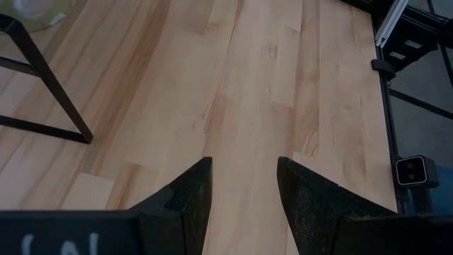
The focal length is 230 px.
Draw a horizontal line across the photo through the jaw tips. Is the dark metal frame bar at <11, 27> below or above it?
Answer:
above
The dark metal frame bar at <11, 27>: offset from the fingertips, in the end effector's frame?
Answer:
left by 134 mm; up by 66 mm; forward by 45 mm
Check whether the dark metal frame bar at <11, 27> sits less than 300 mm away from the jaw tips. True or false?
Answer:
true
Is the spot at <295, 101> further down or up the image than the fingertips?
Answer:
up
